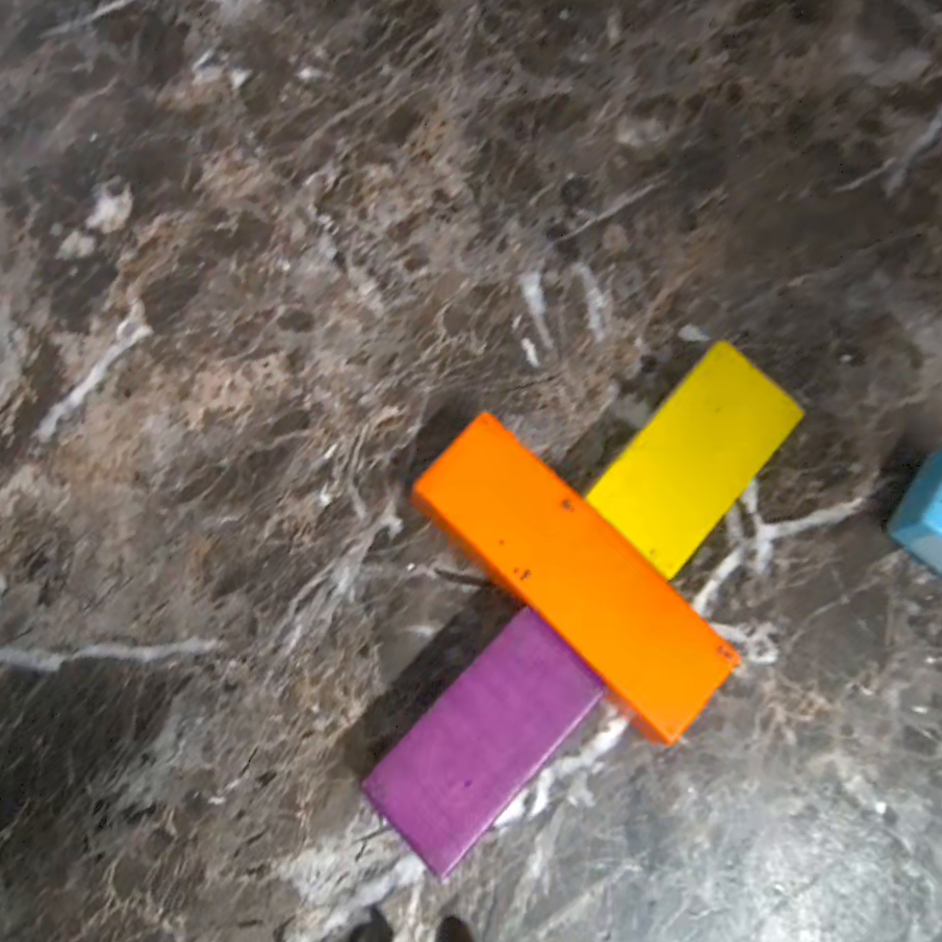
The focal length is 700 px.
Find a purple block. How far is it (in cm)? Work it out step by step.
Position in the image: (480, 741)
Edge pixels: (397, 832), (571, 649)
Size in pixels = √((571 - 397)² + (832 - 649)²) = 253 px
Real size ≈ 5.9 cm
Distance from the camera = focal length · real size / size in pixels = 700 · 5.9 / 253 = 16.3 cm
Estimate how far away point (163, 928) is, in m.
0.171
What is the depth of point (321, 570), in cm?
19.1
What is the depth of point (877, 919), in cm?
18.0
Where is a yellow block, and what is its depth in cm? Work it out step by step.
Position in the image: (691, 455)
Edge pixels: (627, 538), (766, 376)
Size in pixels = √((766 - 627)² + (538 - 376)²) = 213 px
Real size ≈ 5.9 cm
Distance from the camera = focal length · real size / size in pixels = 700 · 5.9 / 213 = 19.4 cm
